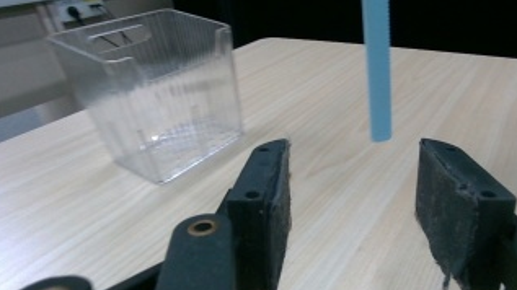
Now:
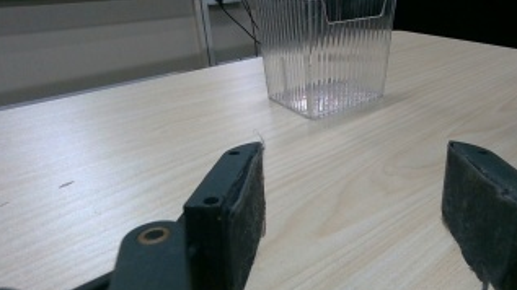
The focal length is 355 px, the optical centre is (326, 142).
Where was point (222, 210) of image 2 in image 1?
on the gripper
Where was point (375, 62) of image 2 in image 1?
[224, 104]
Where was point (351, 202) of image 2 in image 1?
out of view
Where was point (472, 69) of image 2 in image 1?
[337, 79]
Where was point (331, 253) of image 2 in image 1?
out of view
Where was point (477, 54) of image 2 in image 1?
[343, 59]
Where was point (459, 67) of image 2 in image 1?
[325, 79]
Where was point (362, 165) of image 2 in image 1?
hidden
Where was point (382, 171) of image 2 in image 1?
hidden
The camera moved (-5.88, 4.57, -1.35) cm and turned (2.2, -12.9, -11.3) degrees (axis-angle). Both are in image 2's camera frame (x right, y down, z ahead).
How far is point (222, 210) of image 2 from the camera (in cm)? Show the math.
Same point in image 1: it moves with the camera, so can't triangulate
Estimated depth ≈ 6.8 cm
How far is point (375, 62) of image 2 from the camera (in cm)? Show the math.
Same point in image 1: (224, 104)
Lens distortion: small
Corrected for the turn = (224, 104) rotated by (-2.2, 12.9, 11.3) degrees = (314, 108)
Parallax in x = 314 - 375 = -61 px
Pixels from centre = 314 - 326 = -12 px
Depth = (focal length × move right - pixels from centre × move ahead) / parallax = (355 × (-5.88) - (-12) × (-1.35)) / (-61) = (-2087.4 - 16.2) / (-61) = -2103.6 / (-61) = 34.5 cm
